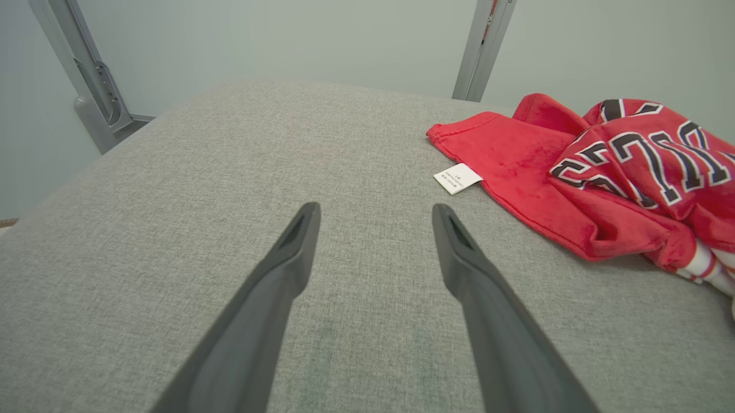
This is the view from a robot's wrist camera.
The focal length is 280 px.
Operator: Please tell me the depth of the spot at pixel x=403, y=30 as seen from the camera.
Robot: 618 mm.
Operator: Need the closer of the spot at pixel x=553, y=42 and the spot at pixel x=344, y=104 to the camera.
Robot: The spot at pixel x=344, y=104.
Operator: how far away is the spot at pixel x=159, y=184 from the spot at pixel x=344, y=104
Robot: 210 mm.
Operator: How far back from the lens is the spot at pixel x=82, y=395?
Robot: 120 mm.
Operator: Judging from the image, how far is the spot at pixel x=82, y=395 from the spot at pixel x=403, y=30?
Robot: 714 mm.
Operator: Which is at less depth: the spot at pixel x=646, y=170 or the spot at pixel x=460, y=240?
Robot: The spot at pixel x=460, y=240.
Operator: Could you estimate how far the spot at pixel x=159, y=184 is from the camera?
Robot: 218 mm.
